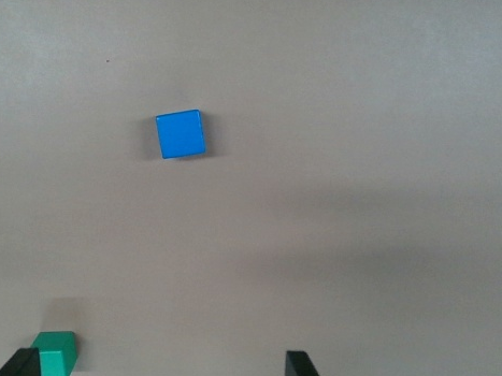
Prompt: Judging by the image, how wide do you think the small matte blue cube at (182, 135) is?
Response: 0.049 m

